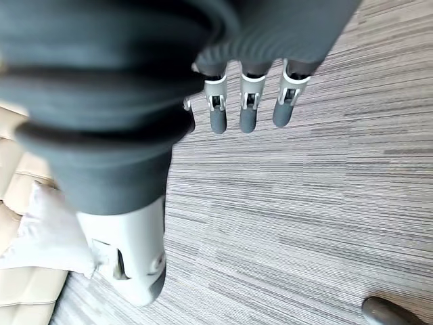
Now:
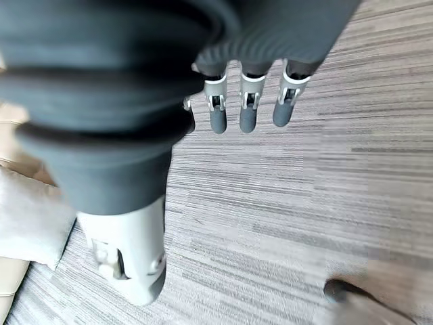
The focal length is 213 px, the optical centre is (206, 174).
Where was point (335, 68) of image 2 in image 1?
[359, 64]
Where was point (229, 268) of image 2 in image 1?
[256, 281]
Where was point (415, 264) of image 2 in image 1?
out of view
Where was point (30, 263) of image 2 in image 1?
[69, 272]
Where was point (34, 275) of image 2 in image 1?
[73, 284]
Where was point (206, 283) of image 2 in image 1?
[233, 296]
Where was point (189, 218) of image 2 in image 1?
[213, 228]
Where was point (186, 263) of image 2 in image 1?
[212, 274]
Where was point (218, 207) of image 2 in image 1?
[242, 217]
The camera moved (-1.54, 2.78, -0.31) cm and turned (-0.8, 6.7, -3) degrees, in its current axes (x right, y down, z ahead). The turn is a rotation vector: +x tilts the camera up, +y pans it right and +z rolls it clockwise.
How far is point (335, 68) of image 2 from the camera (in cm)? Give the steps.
Match in image 1: (359, 64)
Lens distortion: small
Without the rotation = (359, 64) rotated by (0.8, -6.7, 3) degrees = (330, 75)
Shift in y = 75 − 68 = 7 px, too small to triangulate
Depth by eye ≈ 75.2 cm
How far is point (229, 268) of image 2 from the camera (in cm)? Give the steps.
Match in image 1: (256, 281)
Lens distortion: small
Without the rotation = (256, 281) rotated by (0.8, -6.7, 3) degrees = (225, 277)
Shift in y = 277 − 268 = 9 px, too small to triangulate
Depth by eye ≈ 67.7 cm
